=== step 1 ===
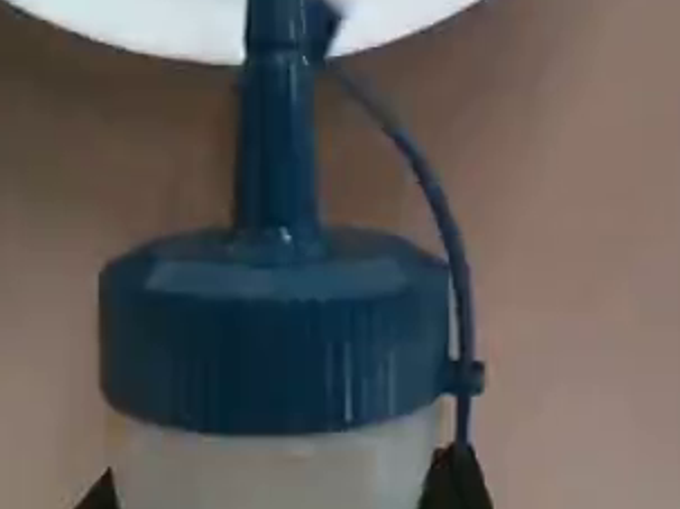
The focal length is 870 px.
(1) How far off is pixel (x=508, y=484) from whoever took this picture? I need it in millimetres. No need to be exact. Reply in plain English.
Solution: Somewhere near 318 millimeters.
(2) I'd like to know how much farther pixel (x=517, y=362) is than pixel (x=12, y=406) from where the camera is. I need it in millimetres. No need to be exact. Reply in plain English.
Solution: 56 millimeters behind.
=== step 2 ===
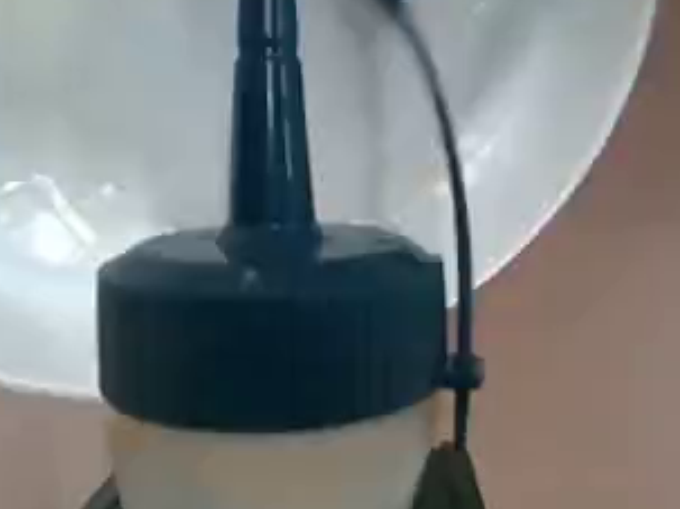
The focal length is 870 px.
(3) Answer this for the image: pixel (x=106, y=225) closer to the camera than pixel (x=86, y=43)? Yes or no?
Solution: No
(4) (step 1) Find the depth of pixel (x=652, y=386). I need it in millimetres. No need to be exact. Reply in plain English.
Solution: It's roughly 317 millimeters from the lens.
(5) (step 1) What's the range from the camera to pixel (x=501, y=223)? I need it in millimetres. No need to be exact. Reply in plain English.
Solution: Maybe 251 millimeters.
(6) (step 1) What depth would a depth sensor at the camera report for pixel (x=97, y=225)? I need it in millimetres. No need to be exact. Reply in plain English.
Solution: It's 209 millimeters away.
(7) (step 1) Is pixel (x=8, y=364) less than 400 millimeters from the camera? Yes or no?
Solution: Yes
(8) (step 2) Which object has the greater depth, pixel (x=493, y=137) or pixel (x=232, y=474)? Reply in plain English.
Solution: Pixel (x=493, y=137) is further.
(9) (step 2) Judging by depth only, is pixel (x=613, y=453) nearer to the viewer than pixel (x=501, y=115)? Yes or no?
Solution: No
